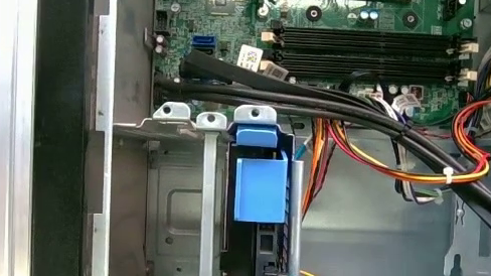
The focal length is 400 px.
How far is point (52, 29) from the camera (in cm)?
14.5
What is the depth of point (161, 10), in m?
0.296
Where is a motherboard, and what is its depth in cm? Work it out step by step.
Position in the image: (327, 1)
Opposite edges: (157, 6), (472, 24)
Size in pixels = √((472 - 157)² + (24 - 6)²) = 316 px
Physical size ≈ 24.3 cm
Distance from the camera = focal length × physical size / size in pixels = 400 × 24.3 / 316 = 30.8 cm
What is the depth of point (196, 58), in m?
0.242
